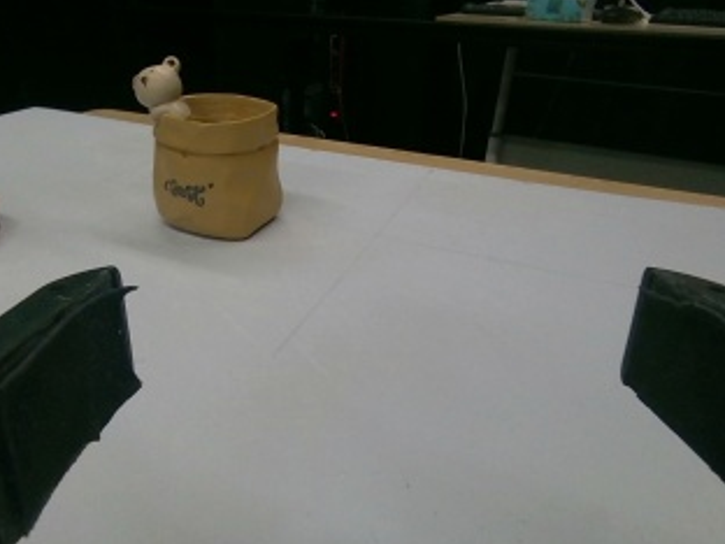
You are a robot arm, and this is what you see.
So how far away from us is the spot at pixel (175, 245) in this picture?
It's about 31.4 cm away.
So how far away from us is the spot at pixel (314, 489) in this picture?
It's about 17.1 cm away.
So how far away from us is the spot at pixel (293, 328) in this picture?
It's about 24.7 cm away.
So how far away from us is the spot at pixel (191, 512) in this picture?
It's about 16.0 cm away.
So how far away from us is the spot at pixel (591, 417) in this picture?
It's about 20.6 cm away.
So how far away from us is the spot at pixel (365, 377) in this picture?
It's about 21.9 cm away.
